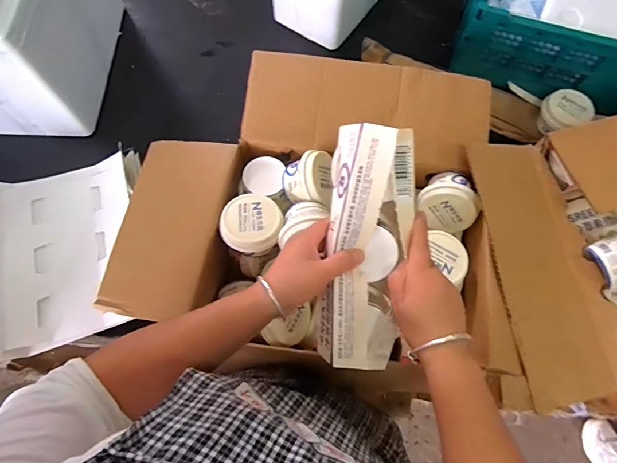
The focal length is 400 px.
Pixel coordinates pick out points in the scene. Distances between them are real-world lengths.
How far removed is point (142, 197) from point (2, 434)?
0.339m

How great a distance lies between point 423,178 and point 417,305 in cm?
28.1

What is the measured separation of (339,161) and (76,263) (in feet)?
1.641

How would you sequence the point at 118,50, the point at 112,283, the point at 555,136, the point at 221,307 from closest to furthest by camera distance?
the point at 221,307 < the point at 112,283 < the point at 555,136 < the point at 118,50

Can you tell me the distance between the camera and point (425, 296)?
39.0cm

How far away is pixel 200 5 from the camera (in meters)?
0.847

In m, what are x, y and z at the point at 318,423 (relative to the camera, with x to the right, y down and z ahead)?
(0.010, 0.194, 0.398)

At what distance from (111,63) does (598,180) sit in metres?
0.883

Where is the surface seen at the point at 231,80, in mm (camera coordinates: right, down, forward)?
(-151, -299, 781)

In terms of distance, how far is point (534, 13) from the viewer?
0.685 metres

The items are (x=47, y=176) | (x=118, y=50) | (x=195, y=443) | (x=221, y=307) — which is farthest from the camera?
(x=118, y=50)

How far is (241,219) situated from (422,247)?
24.6cm

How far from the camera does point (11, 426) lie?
29.4 cm

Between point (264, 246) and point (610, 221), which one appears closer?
point (264, 246)

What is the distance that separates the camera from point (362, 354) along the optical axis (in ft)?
1.475

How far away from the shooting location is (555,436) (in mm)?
1306

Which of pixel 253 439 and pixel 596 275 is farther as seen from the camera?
pixel 596 275

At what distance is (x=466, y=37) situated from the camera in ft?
2.339

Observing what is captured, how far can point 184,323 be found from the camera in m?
0.396

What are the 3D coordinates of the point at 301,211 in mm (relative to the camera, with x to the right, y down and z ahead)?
(-9, -27, 538)

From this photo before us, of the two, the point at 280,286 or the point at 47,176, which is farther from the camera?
the point at 47,176

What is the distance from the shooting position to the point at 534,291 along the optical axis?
54.4 centimetres

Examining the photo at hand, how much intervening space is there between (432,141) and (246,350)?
15.62 inches
